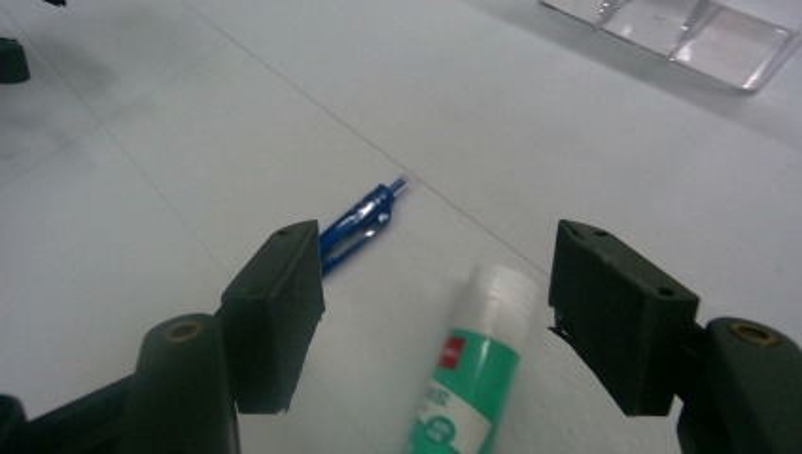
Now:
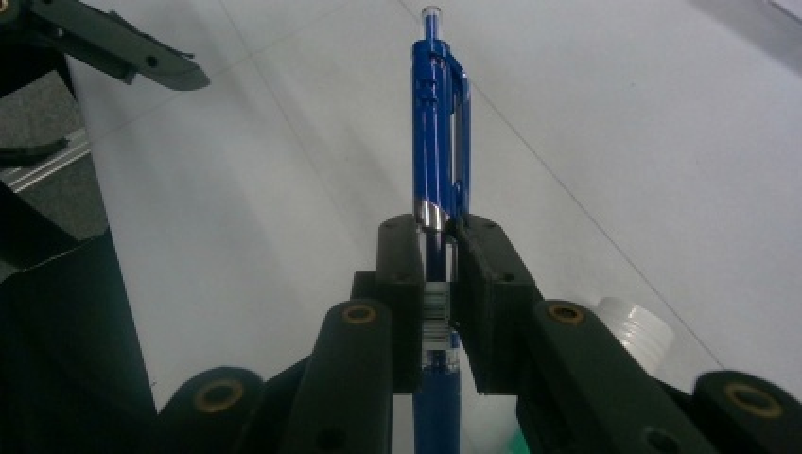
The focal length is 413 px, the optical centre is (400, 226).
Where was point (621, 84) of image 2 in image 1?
[458, 89]
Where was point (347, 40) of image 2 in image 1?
[202, 96]
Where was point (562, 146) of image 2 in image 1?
[418, 150]
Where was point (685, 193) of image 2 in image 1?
[530, 168]
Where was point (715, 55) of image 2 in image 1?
[528, 55]
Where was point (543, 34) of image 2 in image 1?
[385, 61]
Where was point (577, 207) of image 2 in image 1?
[441, 199]
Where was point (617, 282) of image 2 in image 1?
[489, 258]
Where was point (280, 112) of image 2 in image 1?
[139, 173]
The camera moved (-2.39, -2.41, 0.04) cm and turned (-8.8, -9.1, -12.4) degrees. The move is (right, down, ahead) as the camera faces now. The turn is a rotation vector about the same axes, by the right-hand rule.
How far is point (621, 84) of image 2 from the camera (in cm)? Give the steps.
Match in image 1: (458, 89)
Lens distortion: small
Corrected for the turn = (458, 89) rotated by (8.8, 9.1, 12.4) degrees = (572, 32)
Disparity in y = 32 − 84 = -52 px
Pixels from centre = 32 − 226 = -194 px
Depth = (focal length × move down − pixels from centre × move ahead) ÷ disparity = (413 × (-2.41) − (-194) × 0.04) ÷ (-52) = (-995.33 − (-7.76)) ÷ (-52) = -987.57 ÷ (-52) = 19.0 cm
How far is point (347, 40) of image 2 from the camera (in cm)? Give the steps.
Match in image 1: (202, 96)
Lens distortion: small
Corrected for the turn = (202, 96) rotated by (8.8, 9.1, 12.4) degrees = (306, -2)
Disparity in y = -2 − 40 = -42 px
Pixels from centre = -2 − 226 = -228 px
Depth = (focal length × move down − pixels from centre × move ahead) ÷ disparity = (413 × (-2.41) − (-228) × 0.04) ÷ (-42) = (-995.33 − (-9.12)) ÷ (-42) = -986.21 ÷ (-42) = 23.5 cm
